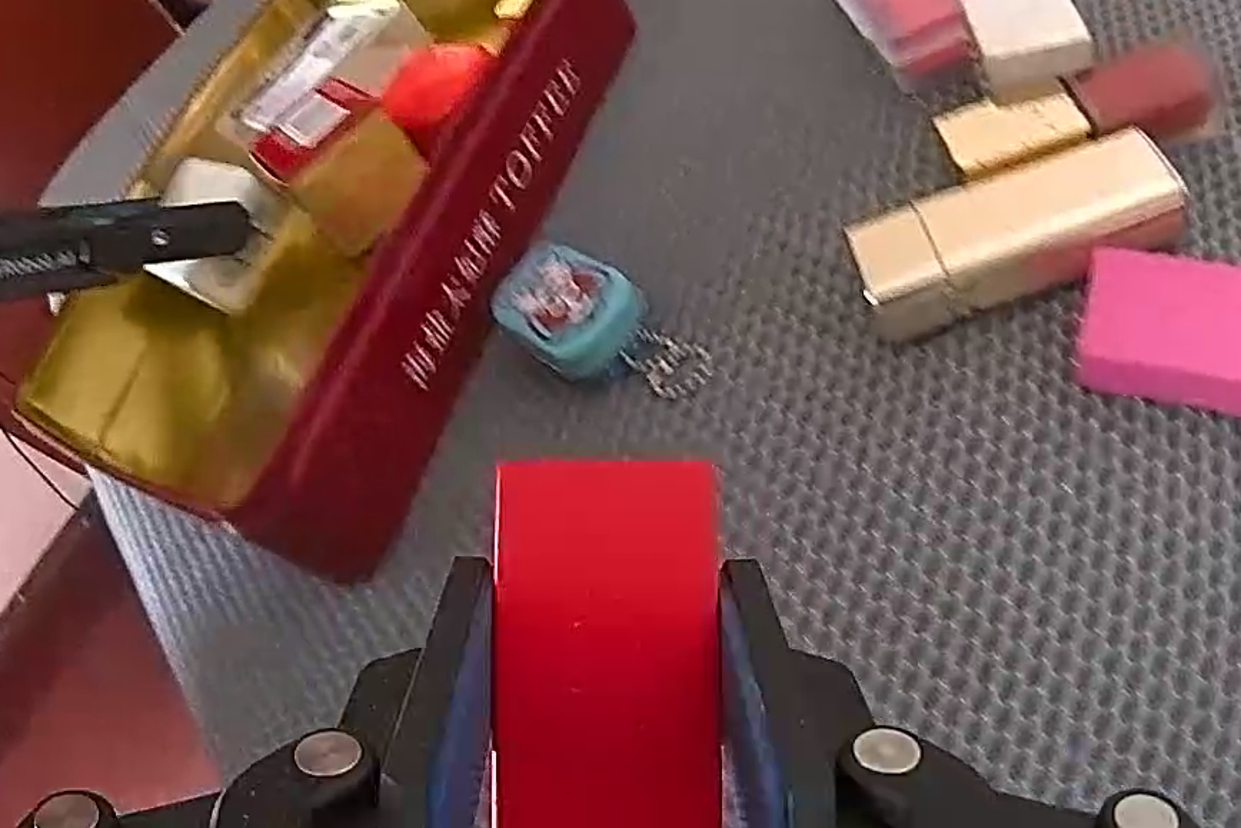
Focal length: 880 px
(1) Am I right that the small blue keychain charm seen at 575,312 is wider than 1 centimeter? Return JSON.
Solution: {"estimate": true}
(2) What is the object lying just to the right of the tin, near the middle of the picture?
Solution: It is a small light blue keychain charm with a metal chain.
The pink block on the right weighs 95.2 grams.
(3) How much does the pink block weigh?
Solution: The pink block weighs 95.2 grams.
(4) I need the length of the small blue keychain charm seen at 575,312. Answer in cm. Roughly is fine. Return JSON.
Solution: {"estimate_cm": 6}
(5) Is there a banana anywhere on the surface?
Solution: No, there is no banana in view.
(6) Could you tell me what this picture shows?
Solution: A gripper holds a red block over a grey textured surface, with a dark red toffee tin of small items, a blue keychain charm, gold lipstick-like cases and a pink block around it, while a black tool reaches into the tin from the left.
